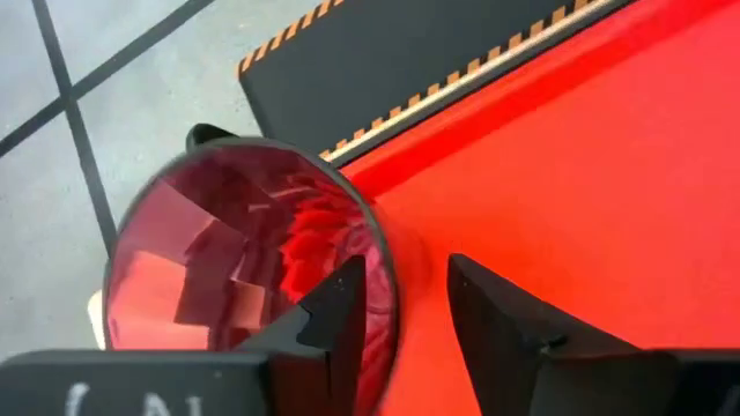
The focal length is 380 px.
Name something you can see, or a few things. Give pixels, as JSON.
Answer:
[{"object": "dark red cup", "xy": [232, 266]}]

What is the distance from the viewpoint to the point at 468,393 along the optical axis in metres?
0.234

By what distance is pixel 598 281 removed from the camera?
0.219m

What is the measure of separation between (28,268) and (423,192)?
1.560 m

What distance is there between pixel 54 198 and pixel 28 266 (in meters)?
0.249

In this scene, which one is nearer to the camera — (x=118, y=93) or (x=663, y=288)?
(x=663, y=288)

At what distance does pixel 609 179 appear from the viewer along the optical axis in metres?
0.222

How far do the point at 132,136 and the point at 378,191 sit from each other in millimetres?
1190

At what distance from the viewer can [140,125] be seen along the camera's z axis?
3.774ft

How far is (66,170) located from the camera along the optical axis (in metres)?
1.228

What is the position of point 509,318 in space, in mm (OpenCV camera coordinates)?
(25, 19, 68)

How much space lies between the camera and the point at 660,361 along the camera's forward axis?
3.7 centimetres

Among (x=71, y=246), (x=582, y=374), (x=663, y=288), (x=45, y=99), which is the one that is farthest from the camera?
(x=45, y=99)

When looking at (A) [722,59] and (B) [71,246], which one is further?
(B) [71,246]

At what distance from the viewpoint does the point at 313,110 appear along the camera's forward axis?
293 mm

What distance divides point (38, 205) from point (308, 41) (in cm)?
144.1

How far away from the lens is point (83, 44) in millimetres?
1263

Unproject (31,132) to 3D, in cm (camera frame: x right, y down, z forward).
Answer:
(-121.4, -28.2, 131.7)
